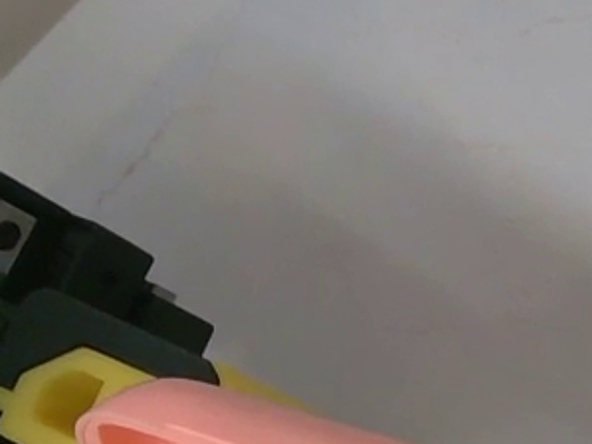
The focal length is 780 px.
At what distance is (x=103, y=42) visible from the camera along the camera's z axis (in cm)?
56.2

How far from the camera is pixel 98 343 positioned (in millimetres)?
139

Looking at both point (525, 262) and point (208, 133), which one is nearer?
point (525, 262)

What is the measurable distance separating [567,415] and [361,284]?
10.8cm

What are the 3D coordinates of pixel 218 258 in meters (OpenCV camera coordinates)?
(-0.036, 0.018, 0.384)

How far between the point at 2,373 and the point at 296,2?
362mm

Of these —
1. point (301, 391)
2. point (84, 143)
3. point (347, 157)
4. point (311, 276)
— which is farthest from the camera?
point (84, 143)

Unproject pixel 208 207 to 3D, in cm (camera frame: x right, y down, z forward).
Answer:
(-4.3, -0.7, 40.9)

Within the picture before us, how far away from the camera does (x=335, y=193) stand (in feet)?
1.200

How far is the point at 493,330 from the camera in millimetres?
281

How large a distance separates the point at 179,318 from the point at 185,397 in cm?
9.3

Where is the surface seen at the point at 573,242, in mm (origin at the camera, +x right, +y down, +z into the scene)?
(104, 7, 283)

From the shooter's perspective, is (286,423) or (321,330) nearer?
(286,423)

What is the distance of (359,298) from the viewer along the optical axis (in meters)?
0.324

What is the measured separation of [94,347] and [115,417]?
0.033 metres

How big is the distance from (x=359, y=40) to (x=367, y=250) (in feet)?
0.440

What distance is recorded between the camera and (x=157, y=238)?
16.41 inches

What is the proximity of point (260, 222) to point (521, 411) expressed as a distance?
0.552 ft

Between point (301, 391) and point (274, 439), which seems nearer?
point (274, 439)

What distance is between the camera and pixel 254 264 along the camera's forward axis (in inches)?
14.50

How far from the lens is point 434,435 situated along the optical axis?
271mm

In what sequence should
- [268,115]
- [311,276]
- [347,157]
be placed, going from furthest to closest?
[268,115] → [347,157] → [311,276]

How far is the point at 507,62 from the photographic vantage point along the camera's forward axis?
353mm
